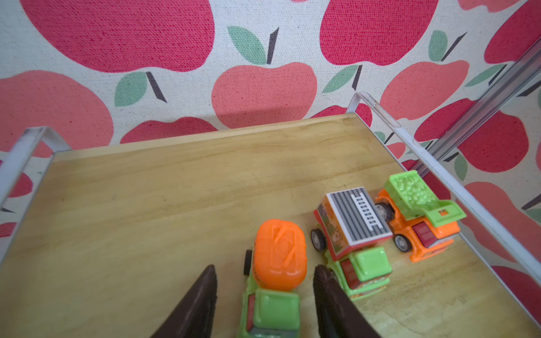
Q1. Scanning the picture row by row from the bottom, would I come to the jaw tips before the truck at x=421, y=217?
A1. Yes.

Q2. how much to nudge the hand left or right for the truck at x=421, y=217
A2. 9.6 cm right.

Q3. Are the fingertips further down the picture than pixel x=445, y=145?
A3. Yes.

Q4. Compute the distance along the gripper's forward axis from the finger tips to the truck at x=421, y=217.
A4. 2.8 cm.

